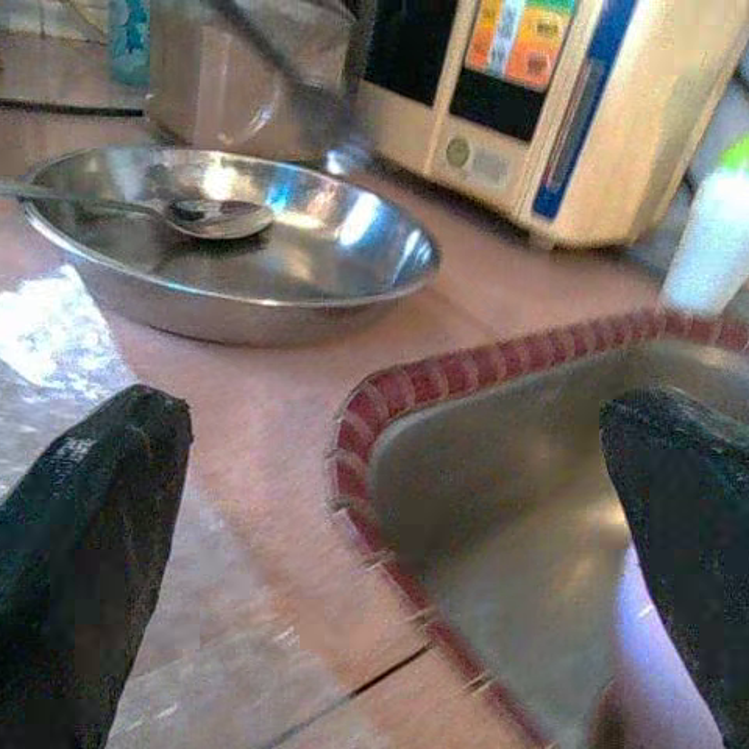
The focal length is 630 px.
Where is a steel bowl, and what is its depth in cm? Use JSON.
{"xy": [340, 253], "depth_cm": 32.5}
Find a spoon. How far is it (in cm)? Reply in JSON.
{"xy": [205, 219], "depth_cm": 32.2}
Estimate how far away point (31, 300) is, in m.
0.239
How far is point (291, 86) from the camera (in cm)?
41.5
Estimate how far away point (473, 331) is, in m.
0.306
